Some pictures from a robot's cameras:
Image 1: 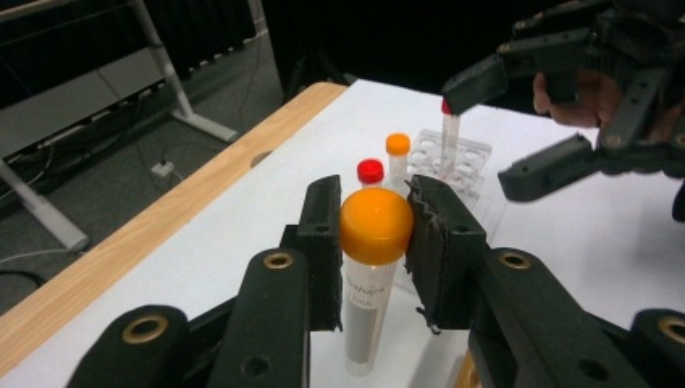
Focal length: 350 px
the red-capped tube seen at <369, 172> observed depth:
27.3 centimetres
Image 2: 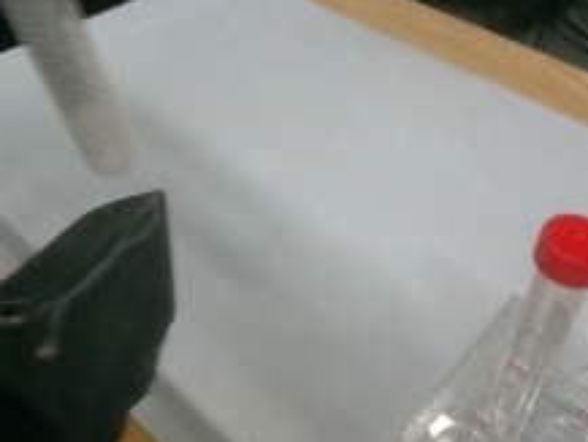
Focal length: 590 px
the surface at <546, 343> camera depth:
18.6 centimetres
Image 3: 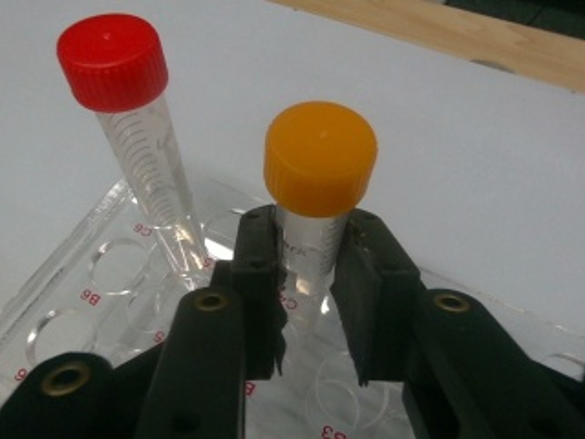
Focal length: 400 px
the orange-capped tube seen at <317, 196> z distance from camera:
5.9 centimetres
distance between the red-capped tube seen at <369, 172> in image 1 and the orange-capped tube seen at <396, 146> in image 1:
4.8 centimetres
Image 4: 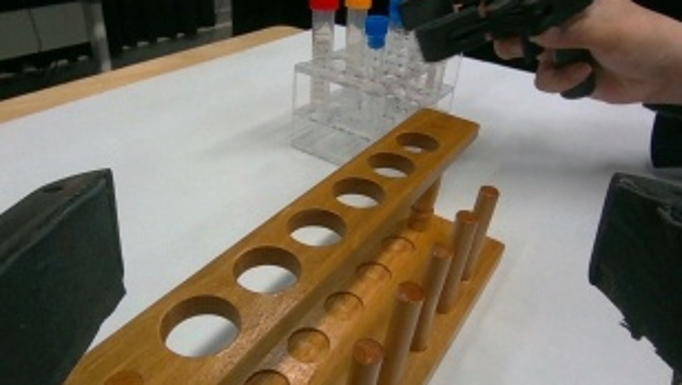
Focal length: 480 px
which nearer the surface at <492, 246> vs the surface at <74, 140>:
the surface at <492, 246>
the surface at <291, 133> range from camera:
42.0 centimetres
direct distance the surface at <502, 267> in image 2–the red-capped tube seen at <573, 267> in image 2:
16.1 centimetres
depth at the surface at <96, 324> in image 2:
7.0 centimetres
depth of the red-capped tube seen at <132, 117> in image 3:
8.5 centimetres
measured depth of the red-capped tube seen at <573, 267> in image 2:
15.8 centimetres
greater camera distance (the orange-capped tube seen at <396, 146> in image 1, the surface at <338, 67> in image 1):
the surface at <338, 67> in image 1
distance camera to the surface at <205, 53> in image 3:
27.7 centimetres
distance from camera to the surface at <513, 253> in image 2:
32.0 centimetres
